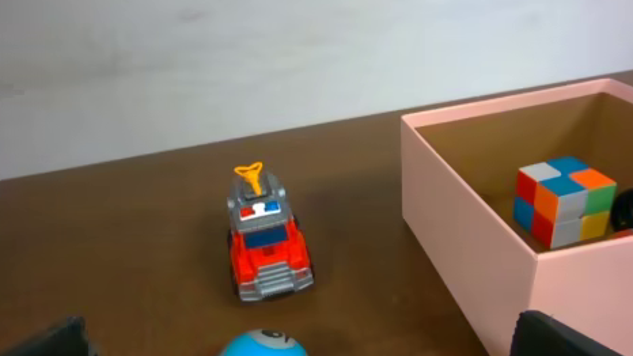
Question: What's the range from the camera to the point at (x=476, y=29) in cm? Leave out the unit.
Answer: 61.1

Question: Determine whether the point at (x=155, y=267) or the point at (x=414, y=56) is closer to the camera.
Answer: point at (x=155, y=267)

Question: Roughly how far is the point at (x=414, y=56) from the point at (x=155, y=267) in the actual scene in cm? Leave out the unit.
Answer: 43.6

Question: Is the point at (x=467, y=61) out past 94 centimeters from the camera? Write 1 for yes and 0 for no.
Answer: 0

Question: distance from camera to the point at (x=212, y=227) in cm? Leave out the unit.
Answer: 44.6

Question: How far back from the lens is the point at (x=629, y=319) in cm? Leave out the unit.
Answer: 23.9

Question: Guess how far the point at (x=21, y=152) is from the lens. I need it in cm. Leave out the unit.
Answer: 59.5

